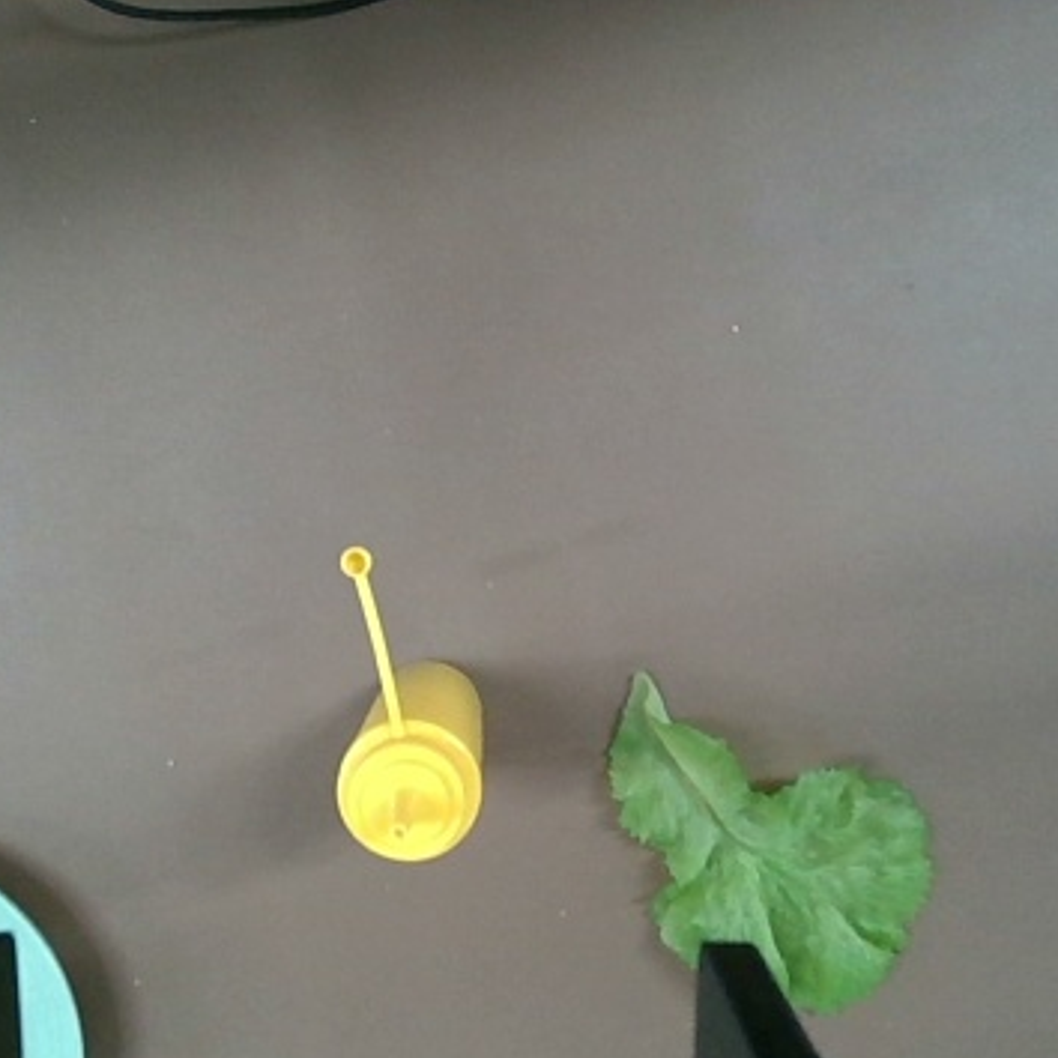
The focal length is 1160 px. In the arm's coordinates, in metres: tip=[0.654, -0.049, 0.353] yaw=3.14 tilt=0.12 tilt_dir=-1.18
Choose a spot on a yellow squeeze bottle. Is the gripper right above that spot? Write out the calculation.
Yellow squeeze bottle: at (413, 775)
Where the gripper would land: (439, 720)
Error right in the picture: about -0.007 m
Error up in the picture: about -0.013 m
Picture right, in the arm's axes = (cos(yaw), sin(yaw)) = (cos(3.14), sin(3.14)) = (-1.000, 0.002)
Picture up, in the arm's axes = (-sin(yaw), cos(yaw)) = (-0.002, -1.000)
Move = error right * picture right + error up * picture up = -0.007 * (-1.000, 0.002) + (-0.013) * (-0.002, -1.000) = (0.007, 0.013) m
Target = tip + move = (0.654, -0.049) + (0.007, 0.013) = (0.661, -0.036) m
Distance to move = sqrt(0.007^2 + 0.013^2) = 0.015 m
Lined up (within 0.02 m)? 0.015 < 0.02, so yes
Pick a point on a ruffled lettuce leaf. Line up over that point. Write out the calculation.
Ruffled lettuce leaf: at (778, 865)
Where the gripper would land: (439, 720)
Error right in the picture: about 0.143 m
Error up in the picture: about -0.083 m
Picture right, in the arm's axes = (cos(yaw), sin(yaw)) = (cos(3.14), sin(3.14)) = (-1.000, 0.002)
Picture up, in the arm's axes = (-sin(yaw), cos(yaw)) = (-0.002, -1.000)
Move = error right * picture right + error up * picture up = 0.143 * (-1.000, 0.002) + (-0.083) * (-0.002, -1.000) = (-0.143, 0.083) m
Target = tip + move = (0.654, -0.049) + (-0.143, 0.083) = (0.511, 0.034) m
Distance to move = sqrt((-0.143)^2 + 0.083^2) = 0.165 m
Lined up to begin with (within 0.02 m)? 0.165 >= 0.02, so no
